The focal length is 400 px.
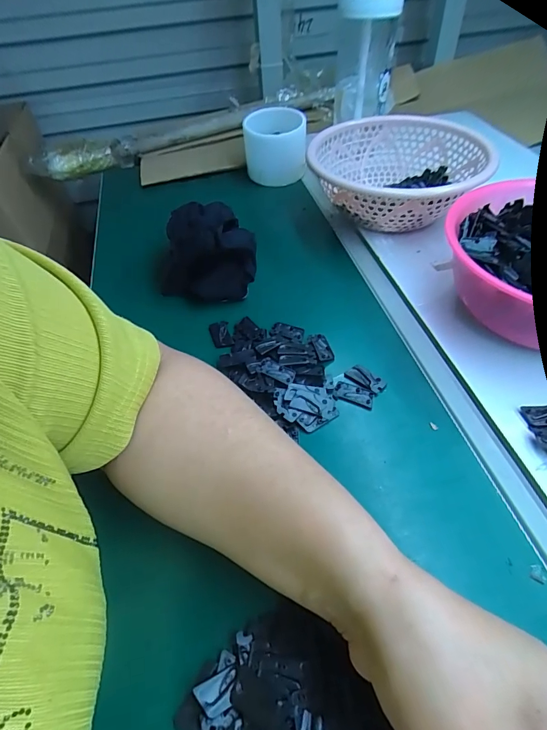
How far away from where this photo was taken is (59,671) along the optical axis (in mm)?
162

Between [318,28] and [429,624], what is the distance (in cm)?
91.4

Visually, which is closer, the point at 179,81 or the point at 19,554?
the point at 19,554

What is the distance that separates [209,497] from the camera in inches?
8.46

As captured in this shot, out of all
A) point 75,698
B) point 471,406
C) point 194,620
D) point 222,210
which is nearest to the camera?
point 75,698

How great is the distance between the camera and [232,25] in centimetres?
69.9

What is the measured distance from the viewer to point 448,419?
0.312m

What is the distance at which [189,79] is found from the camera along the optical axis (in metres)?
0.758

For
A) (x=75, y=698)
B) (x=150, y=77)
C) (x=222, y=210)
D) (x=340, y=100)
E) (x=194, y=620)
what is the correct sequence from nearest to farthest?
1. (x=75, y=698)
2. (x=194, y=620)
3. (x=222, y=210)
4. (x=340, y=100)
5. (x=150, y=77)

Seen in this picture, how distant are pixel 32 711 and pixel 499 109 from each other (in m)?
0.876

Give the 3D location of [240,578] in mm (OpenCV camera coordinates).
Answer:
(-21, 136, 254)

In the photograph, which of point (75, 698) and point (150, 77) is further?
point (150, 77)

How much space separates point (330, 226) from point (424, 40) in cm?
56.5

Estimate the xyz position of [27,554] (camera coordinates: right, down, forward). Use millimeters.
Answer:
(-105, 81, 170)

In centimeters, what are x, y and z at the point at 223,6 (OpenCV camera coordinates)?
(-8.4, -60.1, 66.7)

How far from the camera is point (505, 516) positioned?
0.862ft

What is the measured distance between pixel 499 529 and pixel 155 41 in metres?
0.900

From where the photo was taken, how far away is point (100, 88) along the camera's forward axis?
2.376 feet

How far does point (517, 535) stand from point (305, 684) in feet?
0.520

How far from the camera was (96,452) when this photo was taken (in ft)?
0.752

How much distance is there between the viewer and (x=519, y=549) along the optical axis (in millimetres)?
251

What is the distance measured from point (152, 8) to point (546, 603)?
0.932 m

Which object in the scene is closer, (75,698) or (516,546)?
(75,698)
